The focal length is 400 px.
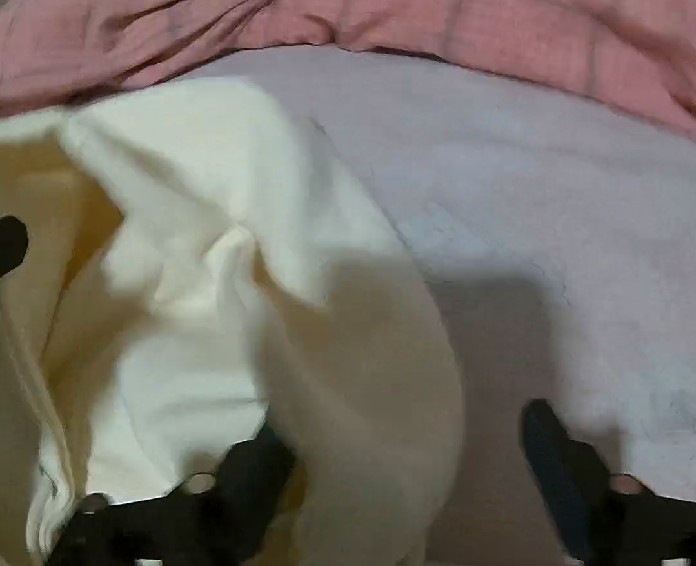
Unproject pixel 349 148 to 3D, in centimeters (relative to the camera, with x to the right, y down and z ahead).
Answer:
(-0.1, -7.9, 22.4)

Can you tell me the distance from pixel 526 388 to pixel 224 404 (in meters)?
0.11

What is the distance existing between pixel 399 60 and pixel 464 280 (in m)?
0.22

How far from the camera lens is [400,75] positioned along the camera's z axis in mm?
269

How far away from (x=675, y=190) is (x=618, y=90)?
9.2cm

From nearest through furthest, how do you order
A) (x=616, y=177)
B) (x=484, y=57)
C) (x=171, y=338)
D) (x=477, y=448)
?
(x=477, y=448)
(x=171, y=338)
(x=616, y=177)
(x=484, y=57)

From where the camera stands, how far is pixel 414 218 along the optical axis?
18.7 centimetres

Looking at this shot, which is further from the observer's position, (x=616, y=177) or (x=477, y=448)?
(x=616, y=177)

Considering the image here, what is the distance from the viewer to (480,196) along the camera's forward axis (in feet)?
0.63

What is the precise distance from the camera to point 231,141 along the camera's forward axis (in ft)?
0.49

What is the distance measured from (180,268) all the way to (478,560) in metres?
0.16

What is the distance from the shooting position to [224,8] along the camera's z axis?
0.975 ft

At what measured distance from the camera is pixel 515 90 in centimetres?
24.3

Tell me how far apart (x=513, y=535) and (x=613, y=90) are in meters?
0.29

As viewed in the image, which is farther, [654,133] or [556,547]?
[654,133]

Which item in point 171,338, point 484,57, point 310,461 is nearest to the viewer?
point 310,461

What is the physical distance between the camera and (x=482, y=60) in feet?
0.81

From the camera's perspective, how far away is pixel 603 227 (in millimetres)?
171

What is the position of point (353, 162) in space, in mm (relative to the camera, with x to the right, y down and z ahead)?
(2, -67, 216)

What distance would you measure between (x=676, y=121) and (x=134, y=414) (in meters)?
0.38

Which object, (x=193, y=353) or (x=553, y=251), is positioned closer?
(x=193, y=353)

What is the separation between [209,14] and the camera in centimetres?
29.7

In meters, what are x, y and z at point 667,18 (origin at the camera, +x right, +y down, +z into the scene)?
(0.223, -0.205, 0.171)
